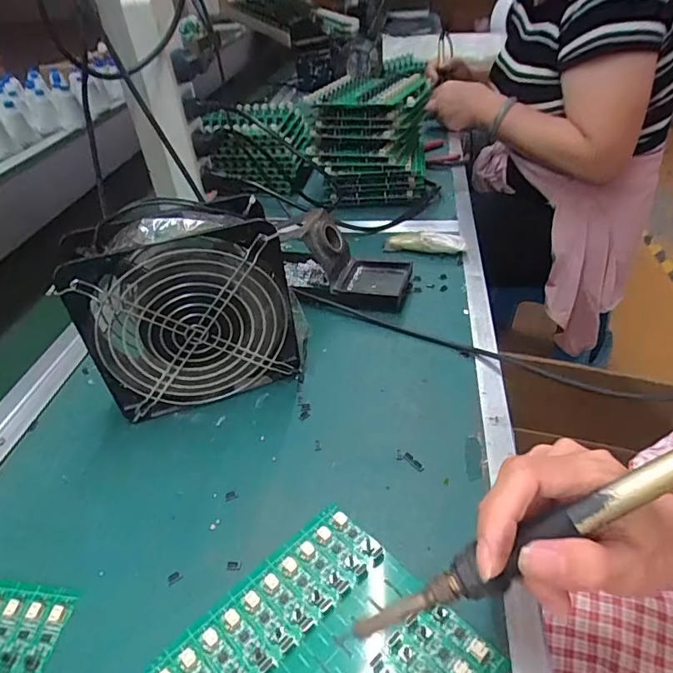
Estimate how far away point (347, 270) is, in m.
0.475
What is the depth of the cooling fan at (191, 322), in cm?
38.9
